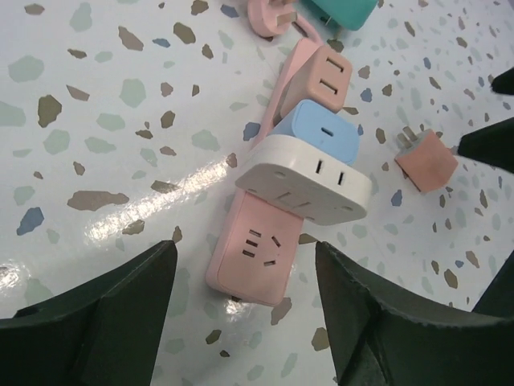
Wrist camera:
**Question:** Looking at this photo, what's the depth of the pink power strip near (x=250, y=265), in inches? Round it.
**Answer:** 7 in.

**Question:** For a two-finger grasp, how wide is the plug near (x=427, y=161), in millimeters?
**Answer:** 41 mm.

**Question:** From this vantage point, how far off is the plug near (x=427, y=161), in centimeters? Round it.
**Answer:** 27 cm.

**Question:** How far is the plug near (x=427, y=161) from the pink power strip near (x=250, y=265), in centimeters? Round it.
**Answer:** 19 cm.

